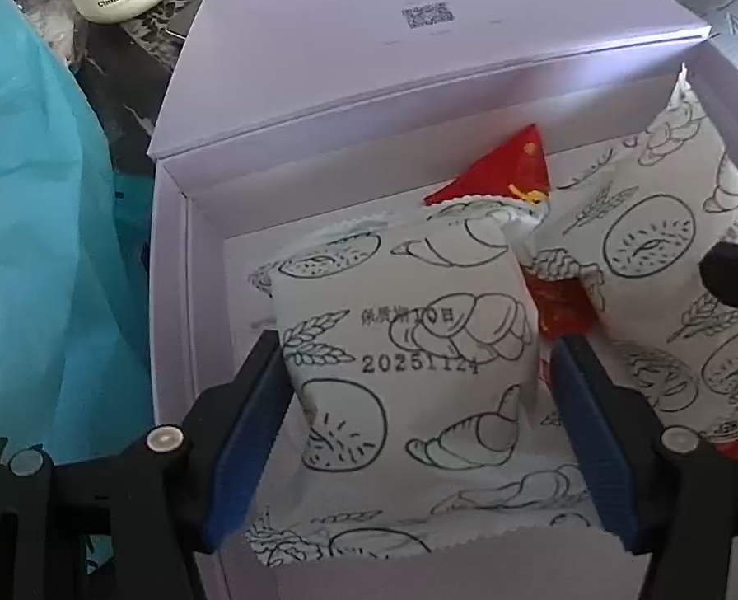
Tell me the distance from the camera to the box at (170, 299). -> The depth is 5.8 in.
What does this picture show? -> A gripper with black and blue fingers reaches around a white packet printed with bread drawings, in a pale box that also holds another similar packet and something red.
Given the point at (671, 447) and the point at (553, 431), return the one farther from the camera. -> The point at (553, 431) is farther.
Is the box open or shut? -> It is open.
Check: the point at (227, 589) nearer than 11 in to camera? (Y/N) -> Y.
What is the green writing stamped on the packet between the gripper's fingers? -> The stamped writing is dark, not green; it includes 20251124.
